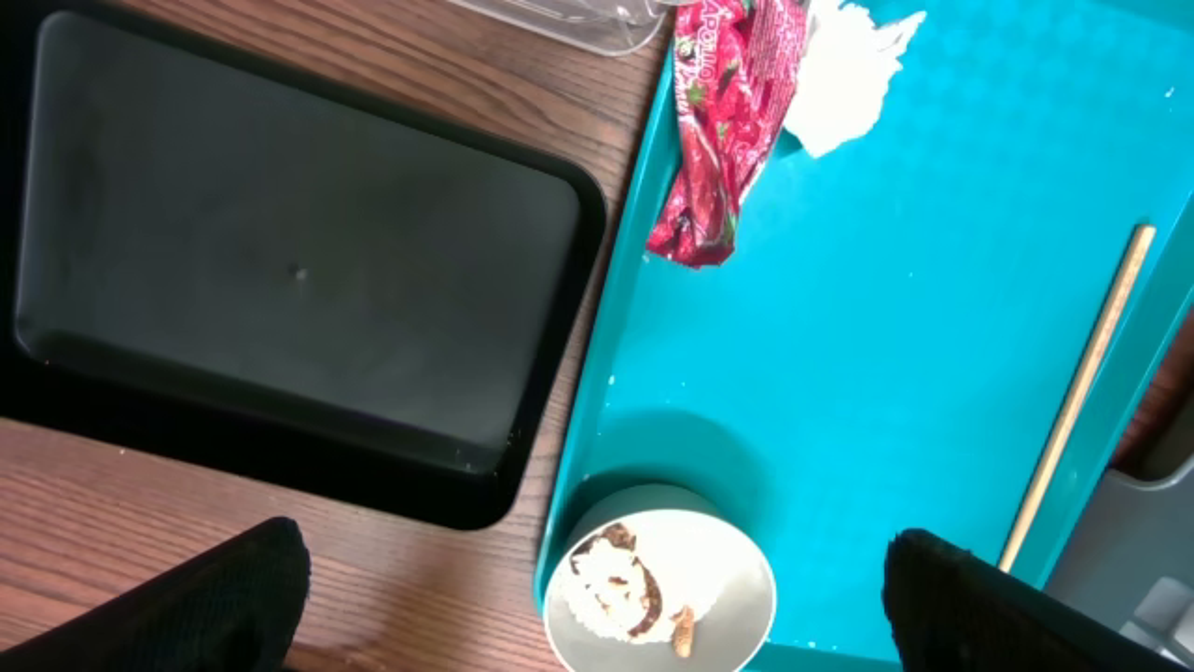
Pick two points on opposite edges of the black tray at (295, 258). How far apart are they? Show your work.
Physical size ≈ 19.3 cm
Edge pixels: (215, 468), (312, 77)
Size in the image = √((312 - 215)² + (468 - 77)²) = 403 px
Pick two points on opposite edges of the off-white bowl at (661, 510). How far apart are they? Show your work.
Physical size ≈ 11.9 cm
Edge pixels: (551, 578), (773, 578)
Size in the image = 773 - 551 = 222 px
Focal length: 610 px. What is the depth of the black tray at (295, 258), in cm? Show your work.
Distance = focal length × physical size / size in the image = 610 × 19.3 / 403 = 29.2 cm
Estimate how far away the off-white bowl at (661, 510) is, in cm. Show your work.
Distance = focal length × physical size / size in the image = 610 × 11.9 / 222 = 32.7 cm
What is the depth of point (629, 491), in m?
0.34
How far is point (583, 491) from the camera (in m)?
0.34
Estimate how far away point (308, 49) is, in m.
0.27
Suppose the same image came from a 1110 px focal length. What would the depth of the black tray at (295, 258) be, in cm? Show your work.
Distance = focal length × physical size / size in the image = 1110 × 19.3 / 403 = 53.2 cm
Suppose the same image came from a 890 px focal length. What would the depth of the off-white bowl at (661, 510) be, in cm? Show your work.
Distance = focal length × physical size / size in the image = 890 × 11.9 / 222 = 47.7 cm
